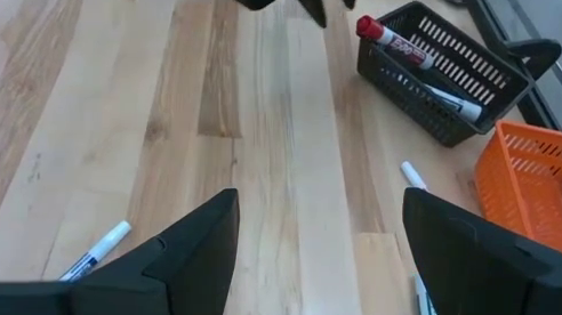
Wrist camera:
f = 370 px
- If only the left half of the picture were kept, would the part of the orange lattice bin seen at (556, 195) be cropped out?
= yes
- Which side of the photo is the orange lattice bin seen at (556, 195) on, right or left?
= right
